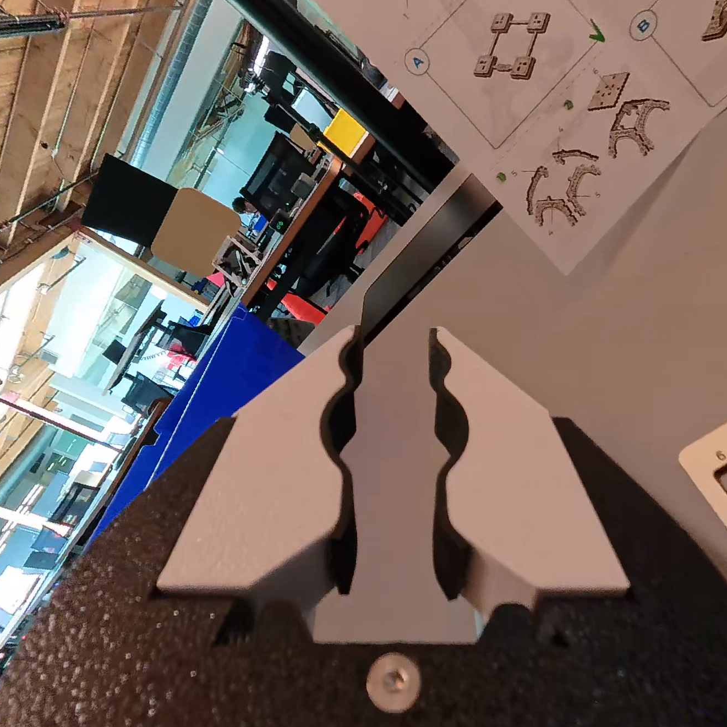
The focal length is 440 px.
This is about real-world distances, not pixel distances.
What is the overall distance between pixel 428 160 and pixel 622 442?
0.639 m

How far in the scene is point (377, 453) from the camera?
27.5cm

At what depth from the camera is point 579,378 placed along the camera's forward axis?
0.169 m

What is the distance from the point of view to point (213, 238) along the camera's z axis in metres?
1.795

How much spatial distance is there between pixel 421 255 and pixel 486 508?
1.165 feet

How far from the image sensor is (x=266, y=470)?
0.275ft

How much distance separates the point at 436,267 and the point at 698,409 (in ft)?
0.865

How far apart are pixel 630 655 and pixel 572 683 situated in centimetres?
1.2

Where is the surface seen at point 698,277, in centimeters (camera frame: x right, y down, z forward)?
(11.8, -3.0, 14.8)

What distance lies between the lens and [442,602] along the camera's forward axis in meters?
0.168

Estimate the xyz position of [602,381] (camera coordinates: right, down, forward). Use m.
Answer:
(0.091, 0.007, 0.159)

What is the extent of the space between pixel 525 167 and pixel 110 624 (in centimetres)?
19.5

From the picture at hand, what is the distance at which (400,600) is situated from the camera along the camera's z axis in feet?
0.617

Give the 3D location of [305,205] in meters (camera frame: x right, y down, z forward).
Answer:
(-0.187, -0.539, 1.572)

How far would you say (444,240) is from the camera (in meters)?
0.377

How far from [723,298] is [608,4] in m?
0.130

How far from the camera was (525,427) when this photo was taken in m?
0.090

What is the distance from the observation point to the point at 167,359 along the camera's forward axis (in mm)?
4886
